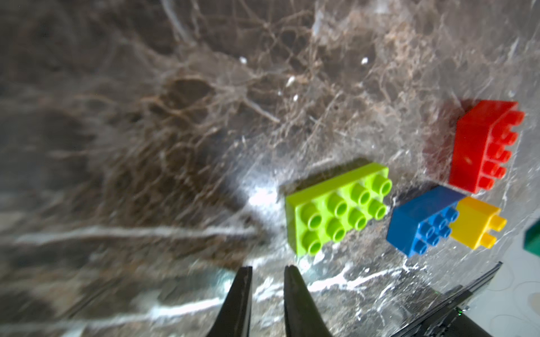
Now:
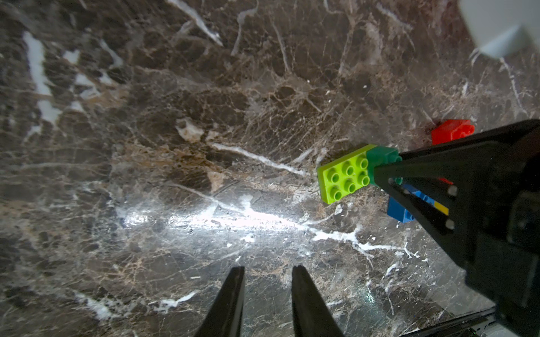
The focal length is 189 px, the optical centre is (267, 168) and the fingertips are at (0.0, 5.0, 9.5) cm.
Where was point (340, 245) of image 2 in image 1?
[322, 293]
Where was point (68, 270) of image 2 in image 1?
out of view
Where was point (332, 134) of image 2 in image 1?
[305, 156]
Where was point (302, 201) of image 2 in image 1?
[259, 267]
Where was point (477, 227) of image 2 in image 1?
out of view
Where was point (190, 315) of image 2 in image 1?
out of view
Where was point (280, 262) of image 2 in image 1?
out of view
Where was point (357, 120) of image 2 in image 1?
[348, 125]
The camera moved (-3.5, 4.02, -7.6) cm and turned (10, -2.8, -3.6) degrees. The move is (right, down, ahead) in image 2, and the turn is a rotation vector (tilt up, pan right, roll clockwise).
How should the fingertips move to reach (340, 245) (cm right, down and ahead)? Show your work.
Match in image 1: (322, 293)
Lens distortion: small
Without the rotation = (322, 293) rotated by (-10, 2.8, 3.6) degrees = (331, 354)
Shift in y = 354 − 245 = 109 px
Pixels from centre = 354 − 168 = 186 px
Depth = (focal length × move down − pixels from centre × move ahead) ÷ shift = (189 × 4.02 − 186 × (-7.6)) ÷ 109 = (759.78 − (-1413.6)) ÷ 109 = 2173.38 ÷ 109 = 19.9 cm
Right of the camera ≈ 7.7 cm
Down from the camera ≈ 7.6 cm
Offset = (right, down, depth) − fingertips = (7.7, 7.6, 19.9) − (0.0, 5.0, 9.5) = (7.7, 2.6, 10.4) cm
If I closed now, would that point be between the fingertips? no
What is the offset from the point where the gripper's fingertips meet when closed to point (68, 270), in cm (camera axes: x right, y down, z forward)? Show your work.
Match in image 1: out of view, so can't triangulate
Depth by eye ≈ 11.7 cm
Right of the camera ≈ -12.4 cm
Down from the camera ≈ 5.9 cm
Offset = (right, down, depth) − fingertips = (-12.4, 5.9, 11.7) − (0.0, 5.0, 9.5) = (-12.4, 0.9, 2.2) cm
If I closed now, would that point be between the fingertips? no
